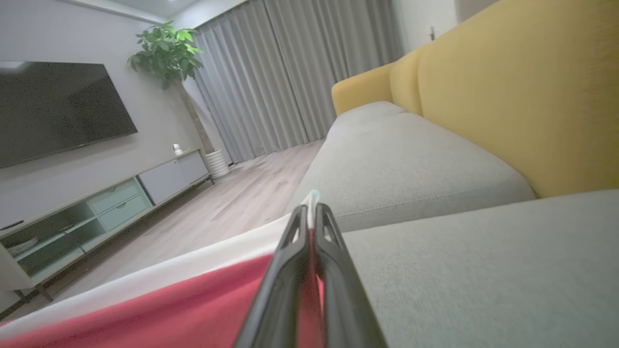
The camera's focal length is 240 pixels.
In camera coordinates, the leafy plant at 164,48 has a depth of 266 centimetres.
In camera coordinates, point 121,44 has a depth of 256 centimetres.
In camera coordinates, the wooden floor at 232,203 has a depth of 206 centimetres.
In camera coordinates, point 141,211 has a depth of 209 centimetres.
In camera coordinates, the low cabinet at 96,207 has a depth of 177 centimetres.
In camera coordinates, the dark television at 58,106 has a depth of 186 centimetres.
